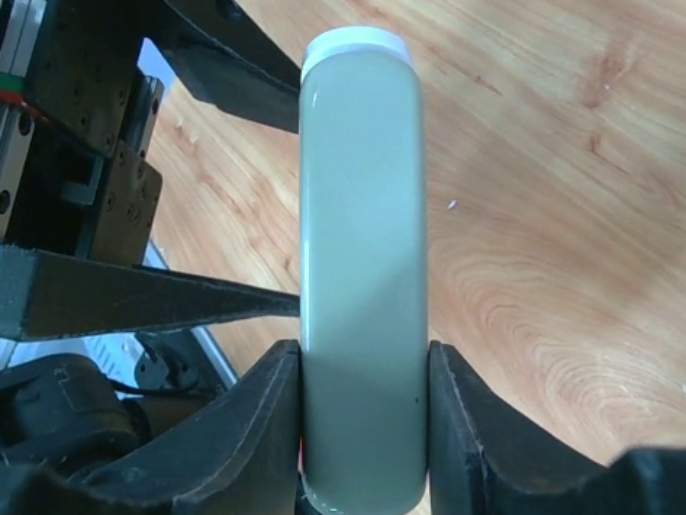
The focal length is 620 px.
Operator: delta depth the spot at (615, 434) vs the spot at (319, 361)?
(A) 14.0 centimeters
(B) 23.7 centimeters
Robot: (A) 14.0 centimeters
Operator: Quick check: how far is the spot at (261, 314) from the spot at (197, 50)?
(A) 1.0 centimeters
(B) 4.1 centimeters
(C) 8.4 centimeters
(D) 2.0 centimeters
Robot: (C) 8.4 centimeters
Operator: Which of these is closer to the viewer: the spot at (369, 47) or the spot at (591, 418)?
(A) the spot at (591, 418)
(B) the spot at (369, 47)
Robot: (B) the spot at (369, 47)
